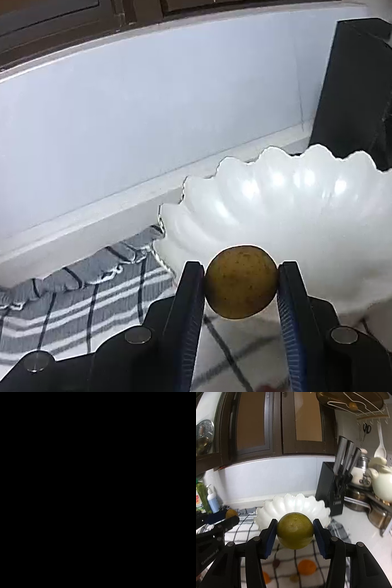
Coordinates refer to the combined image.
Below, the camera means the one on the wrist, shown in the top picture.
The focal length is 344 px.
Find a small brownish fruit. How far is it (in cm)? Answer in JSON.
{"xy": [242, 282], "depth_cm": 10.8}
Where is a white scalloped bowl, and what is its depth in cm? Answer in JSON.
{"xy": [295, 207], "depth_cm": 42.5}
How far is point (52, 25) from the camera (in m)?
0.411
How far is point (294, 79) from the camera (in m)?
0.505
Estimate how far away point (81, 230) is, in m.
0.395
